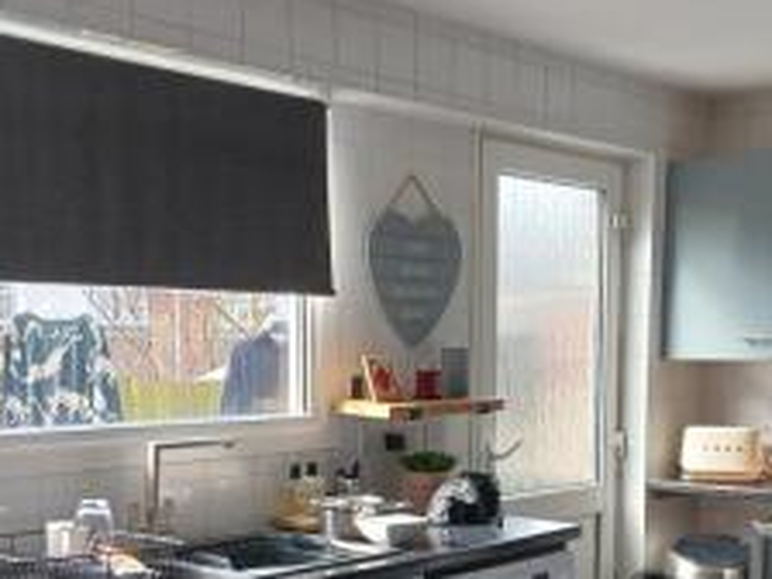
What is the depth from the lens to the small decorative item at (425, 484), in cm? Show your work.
Opposite edges: (423, 450), (423, 513)
Actual size across the view ~ 17.5 cm
Size in pixels = 513 - 450 = 63 px
Focal length ~ 1170 px
Distance from the camera = focal length * actual size / size in pixels = 1170 * 17.5 / 63 = 325.0 cm
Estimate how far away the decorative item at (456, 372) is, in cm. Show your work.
Opposite edges: (454, 346), (454, 398)
Actual size across the view ~ 16.2 cm
Size in pixels = 398 - 346 = 52 px
Distance from the camera = focal length * actual size / size in pixels = 1170 * 16.2 / 52 = 364.5 cm
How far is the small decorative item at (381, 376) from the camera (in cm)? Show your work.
Opposite edges: (381, 357), (381, 403)
Actual size across the view ~ 12.6 cm
Size in pixels = 403 - 357 = 46 px
Distance from the camera = focal length * actual size / size in pixels = 1170 * 12.6 / 46 = 320.5 cm
